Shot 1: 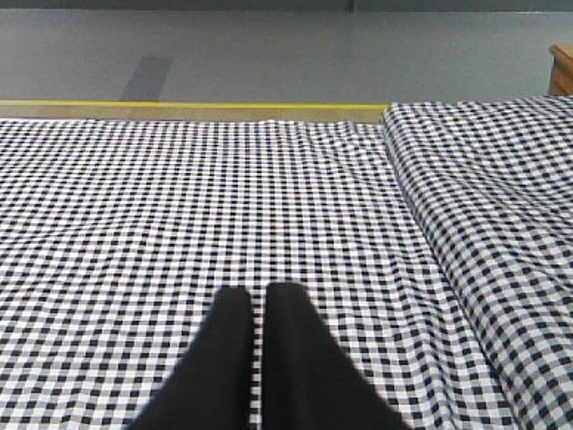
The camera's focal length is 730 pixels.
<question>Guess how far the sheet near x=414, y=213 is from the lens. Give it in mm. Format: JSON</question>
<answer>{"estimate_mm": 1118}</answer>
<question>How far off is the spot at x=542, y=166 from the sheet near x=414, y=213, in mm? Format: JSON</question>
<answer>{"estimate_mm": 214}</answer>
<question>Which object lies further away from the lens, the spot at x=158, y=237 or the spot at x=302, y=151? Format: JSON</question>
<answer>{"estimate": "spot at x=302, y=151"}</answer>
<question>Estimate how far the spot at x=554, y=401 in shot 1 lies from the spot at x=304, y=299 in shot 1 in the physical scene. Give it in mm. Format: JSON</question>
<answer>{"estimate_mm": 650}</answer>
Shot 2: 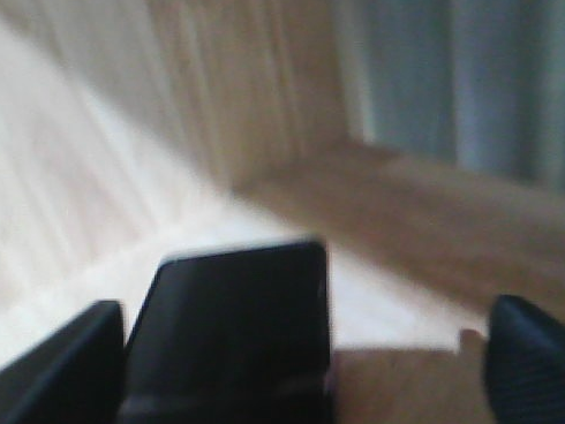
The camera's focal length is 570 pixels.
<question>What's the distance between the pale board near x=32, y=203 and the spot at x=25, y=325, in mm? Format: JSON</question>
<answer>{"estimate_mm": 52}</answer>
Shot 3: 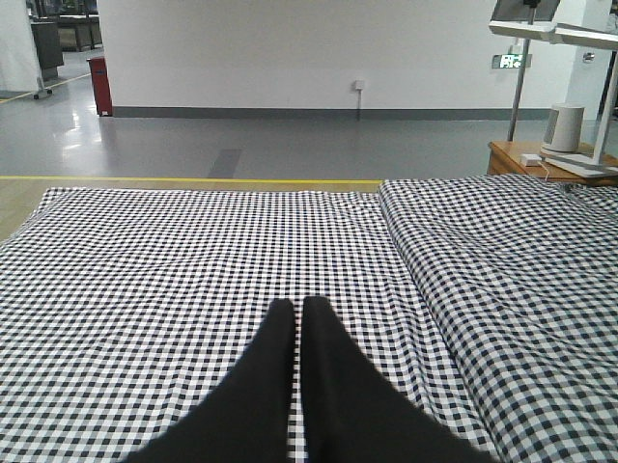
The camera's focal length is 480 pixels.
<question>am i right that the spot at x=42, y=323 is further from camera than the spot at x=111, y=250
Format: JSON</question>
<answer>{"estimate": false}</answer>
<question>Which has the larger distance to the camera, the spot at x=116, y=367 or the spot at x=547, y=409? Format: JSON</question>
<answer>{"estimate": "spot at x=116, y=367"}</answer>
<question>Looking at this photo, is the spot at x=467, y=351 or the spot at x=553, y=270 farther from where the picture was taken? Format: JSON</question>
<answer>{"estimate": "spot at x=553, y=270"}</answer>
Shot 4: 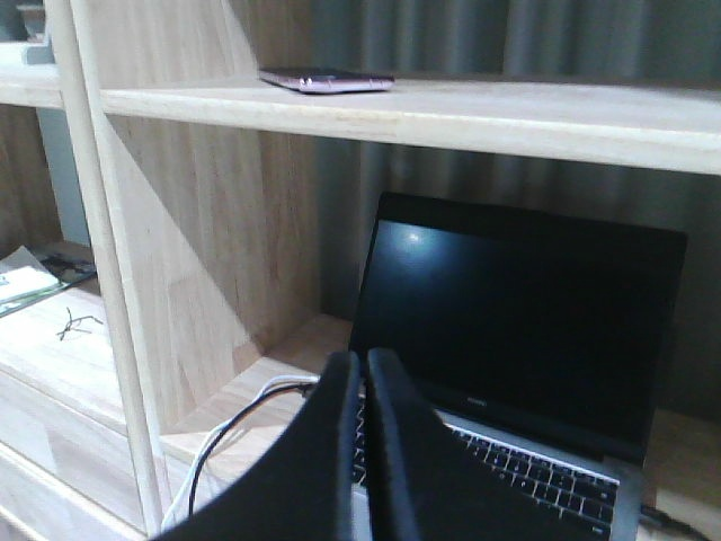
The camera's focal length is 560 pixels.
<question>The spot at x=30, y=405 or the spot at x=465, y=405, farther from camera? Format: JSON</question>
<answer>{"estimate": "spot at x=30, y=405"}</answer>
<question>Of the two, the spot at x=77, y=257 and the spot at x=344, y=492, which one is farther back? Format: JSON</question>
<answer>{"estimate": "spot at x=77, y=257"}</answer>
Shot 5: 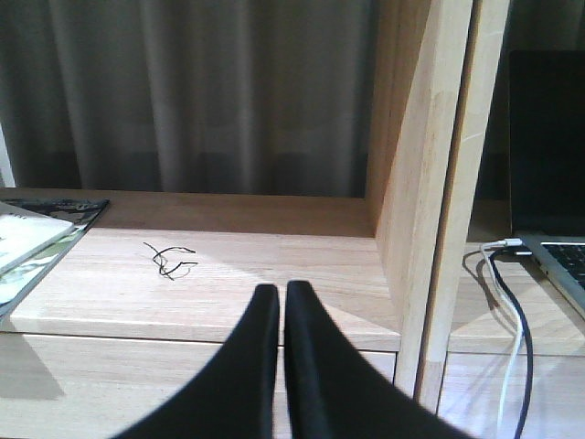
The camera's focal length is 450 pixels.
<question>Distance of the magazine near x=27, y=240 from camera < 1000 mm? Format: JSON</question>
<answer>{"estimate": true}</answer>
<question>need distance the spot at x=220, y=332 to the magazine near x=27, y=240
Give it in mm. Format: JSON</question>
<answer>{"estimate_mm": 259}</answer>
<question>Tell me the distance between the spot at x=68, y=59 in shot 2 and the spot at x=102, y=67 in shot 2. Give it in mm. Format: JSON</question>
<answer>{"estimate_mm": 13}</answer>
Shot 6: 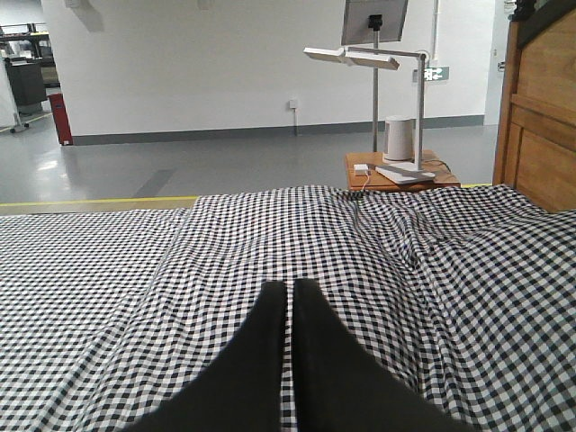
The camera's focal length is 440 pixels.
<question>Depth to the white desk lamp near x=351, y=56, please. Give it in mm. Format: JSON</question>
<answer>{"estimate_mm": 1505}</answer>
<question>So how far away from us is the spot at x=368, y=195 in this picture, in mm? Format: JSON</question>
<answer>{"estimate_mm": 1445}</answer>
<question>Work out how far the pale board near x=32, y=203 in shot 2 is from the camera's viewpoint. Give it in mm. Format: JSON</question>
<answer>{"estimate_mm": 241}</answer>
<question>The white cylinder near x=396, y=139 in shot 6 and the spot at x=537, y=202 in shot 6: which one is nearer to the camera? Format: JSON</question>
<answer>{"estimate": "spot at x=537, y=202 in shot 6"}</answer>
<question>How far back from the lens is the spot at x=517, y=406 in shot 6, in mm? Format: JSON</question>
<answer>{"estimate_mm": 594}</answer>
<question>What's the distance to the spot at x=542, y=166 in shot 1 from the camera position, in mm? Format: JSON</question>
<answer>{"estimate_mm": 1143}</answer>
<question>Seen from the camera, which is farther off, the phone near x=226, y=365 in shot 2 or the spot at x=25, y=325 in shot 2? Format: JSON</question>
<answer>{"estimate": "spot at x=25, y=325 in shot 2"}</answer>
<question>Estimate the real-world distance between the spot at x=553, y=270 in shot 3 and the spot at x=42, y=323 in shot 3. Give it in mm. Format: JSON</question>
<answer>{"estimate_mm": 925}</answer>
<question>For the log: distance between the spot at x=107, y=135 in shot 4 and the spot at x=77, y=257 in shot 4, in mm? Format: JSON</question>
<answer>{"estimate_mm": 667}</answer>
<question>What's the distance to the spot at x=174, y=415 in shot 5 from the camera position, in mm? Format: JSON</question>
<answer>{"estimate_mm": 64}</answer>
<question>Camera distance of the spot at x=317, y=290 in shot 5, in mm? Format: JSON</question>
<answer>{"estimate_mm": 435}</answer>
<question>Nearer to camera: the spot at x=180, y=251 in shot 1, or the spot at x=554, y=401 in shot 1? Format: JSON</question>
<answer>{"estimate": "spot at x=554, y=401 in shot 1"}</answer>
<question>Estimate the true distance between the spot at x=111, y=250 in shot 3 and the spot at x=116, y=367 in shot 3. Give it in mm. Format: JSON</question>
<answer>{"estimate_mm": 427}</answer>
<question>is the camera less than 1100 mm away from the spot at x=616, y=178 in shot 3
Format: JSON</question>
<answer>{"estimate": false}</answer>
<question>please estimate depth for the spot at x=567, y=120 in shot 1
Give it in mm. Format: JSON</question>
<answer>{"estimate_mm": 1264}</answer>
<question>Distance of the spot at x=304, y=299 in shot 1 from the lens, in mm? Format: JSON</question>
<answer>{"estimate_mm": 110}</answer>
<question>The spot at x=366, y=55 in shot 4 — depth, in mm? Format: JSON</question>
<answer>{"estimate_mm": 688}</answer>
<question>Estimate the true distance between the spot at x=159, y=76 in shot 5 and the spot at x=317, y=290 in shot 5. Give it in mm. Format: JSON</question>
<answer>{"estimate_mm": 417}</answer>
